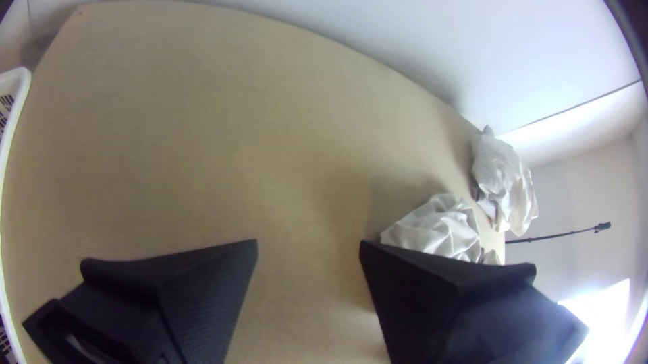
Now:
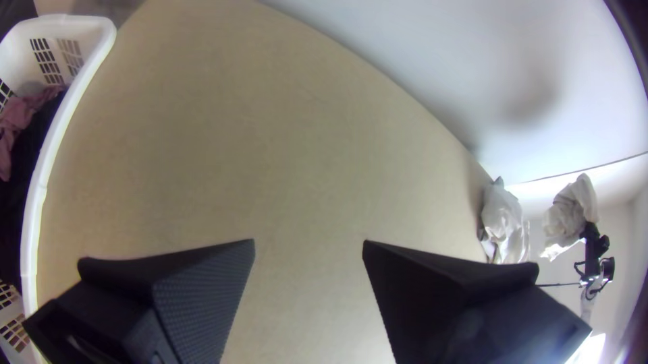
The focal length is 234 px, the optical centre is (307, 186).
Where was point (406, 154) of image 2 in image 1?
[353, 116]
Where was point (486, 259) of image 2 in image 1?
[488, 220]
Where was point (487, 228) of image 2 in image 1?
[481, 185]
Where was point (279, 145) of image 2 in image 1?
[173, 141]
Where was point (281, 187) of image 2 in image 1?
[179, 188]
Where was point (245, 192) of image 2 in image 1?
[141, 202]
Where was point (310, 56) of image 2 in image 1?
[211, 35]
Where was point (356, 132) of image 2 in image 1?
[273, 103]
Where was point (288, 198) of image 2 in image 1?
[190, 199]
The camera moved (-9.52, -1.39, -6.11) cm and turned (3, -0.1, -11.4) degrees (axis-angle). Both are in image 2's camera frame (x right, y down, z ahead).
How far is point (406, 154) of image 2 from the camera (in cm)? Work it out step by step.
In image 1: (353, 116)
Lens distortion: too large to triangulate
Estimated depth: about 39.9 cm
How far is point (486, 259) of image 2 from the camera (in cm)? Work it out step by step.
In image 1: (488, 220)
Lens distortion: too large to triangulate
Estimated depth: about 57.2 cm
